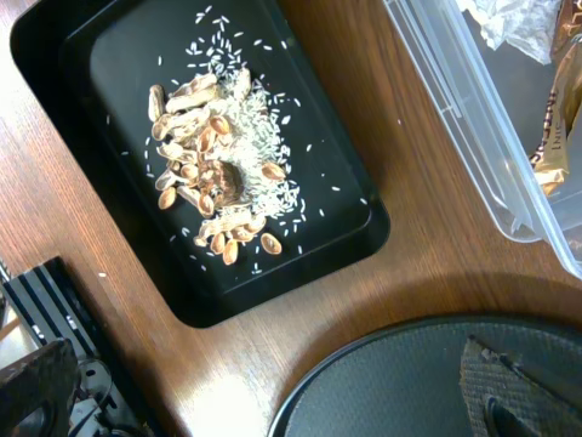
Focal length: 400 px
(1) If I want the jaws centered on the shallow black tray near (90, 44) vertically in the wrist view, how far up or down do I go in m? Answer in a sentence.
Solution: In gripper coordinates, the vertical delta from the gripper's pointing axis to the shallow black tray near (90, 44) is 0.060 m up.
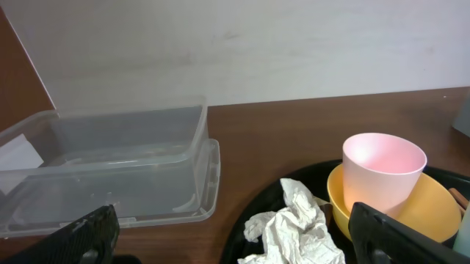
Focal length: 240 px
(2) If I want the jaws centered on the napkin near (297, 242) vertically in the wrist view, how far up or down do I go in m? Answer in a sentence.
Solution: In gripper coordinates, the vertical delta from the gripper's pointing axis to the napkin near (297, 242) is 0.118 m down.
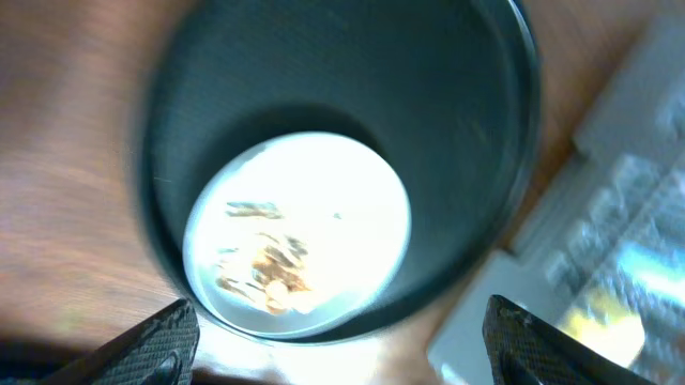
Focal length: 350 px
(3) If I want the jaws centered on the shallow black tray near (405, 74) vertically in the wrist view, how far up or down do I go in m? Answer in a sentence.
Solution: In gripper coordinates, the vertical delta from the gripper's pointing axis to the shallow black tray is 0.035 m up.
